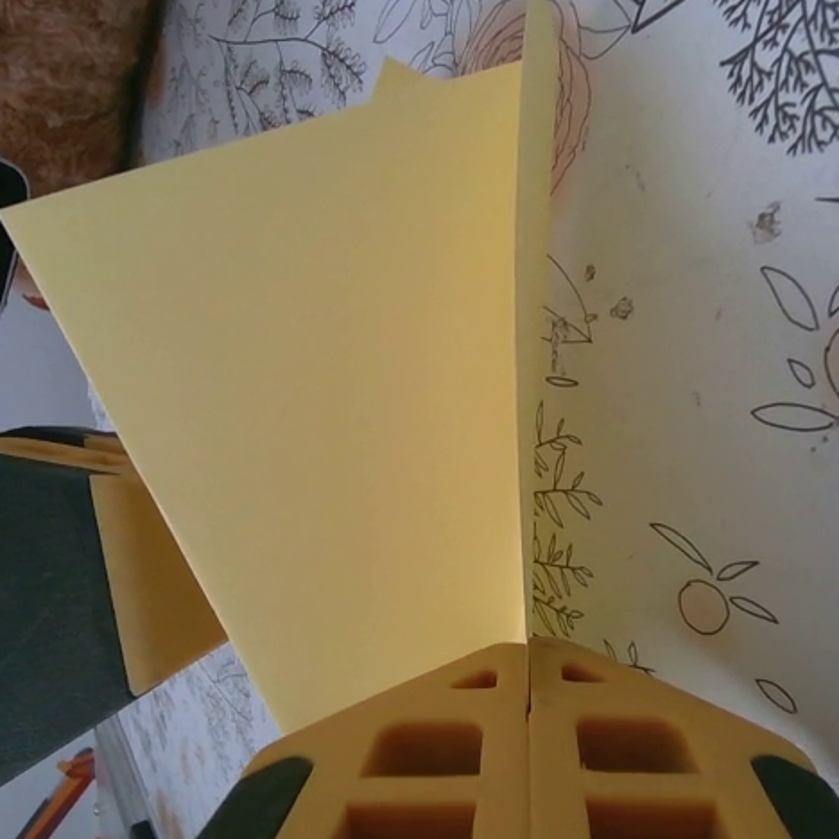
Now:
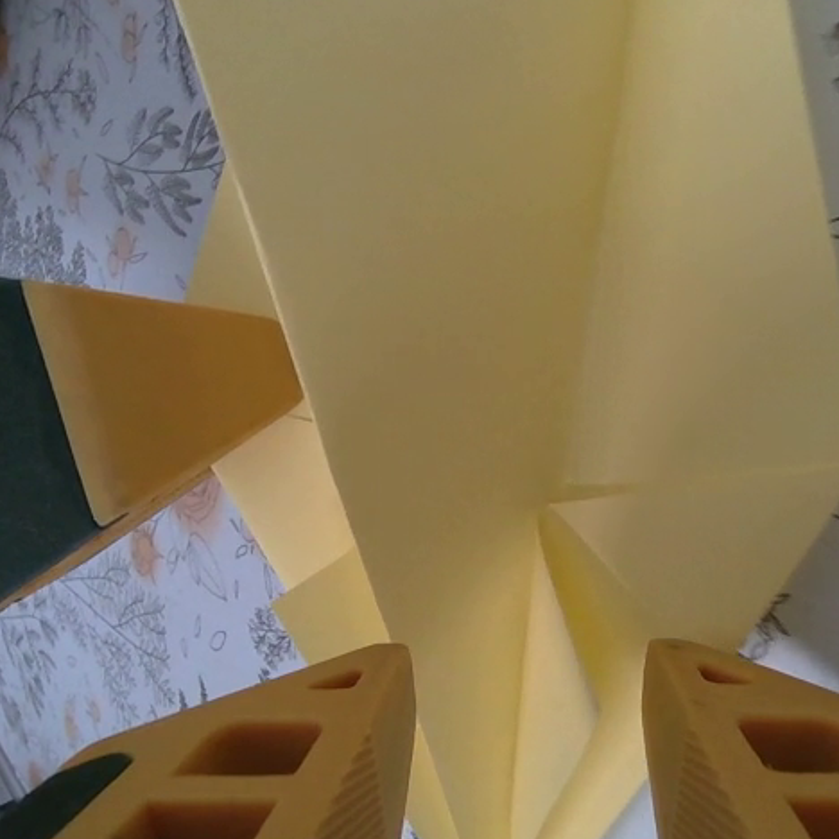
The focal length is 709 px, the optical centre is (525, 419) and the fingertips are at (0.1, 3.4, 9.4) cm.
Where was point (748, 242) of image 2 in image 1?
[689, 421]
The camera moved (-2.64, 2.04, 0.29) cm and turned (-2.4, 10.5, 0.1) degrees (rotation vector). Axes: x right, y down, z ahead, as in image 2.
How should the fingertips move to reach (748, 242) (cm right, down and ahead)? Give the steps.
Match in image 1: (689, 421)
Lens distortion: small
Corrected for the turn = (689, 421) rotated by (2.4, -10.5, -0.1) degrees = (556, 391)
Disparity in x = 556 - 748 = -192 px
Pixels from centre = 556 - 525 = 31 px
Depth = (focal length × move right - pixels from centre × move ahead) / disparity = (709 × (-2.64) - 31 × 0.29) / (-192) = (-1871.76 - 8.99) / (-192) = -1880.75 / (-192) = 9.8 cm
Right of the camera = (x - centre x) × depth / focal length = (748 - 525) × 9.8 / 709 = 3.1 cm
Down from the camera = (y - centre y) × depth / focal length = (242 - 419) × 9.8 / 709 = -2.4 cm
From the fingertips = (right, down, depth) - fingertips = (3.1, -2.4, 9.8) - (0.1, 3.4, 9.4) = (3.0, -5.8, 0.4) cm
Would closing now pinch that exact spot? no
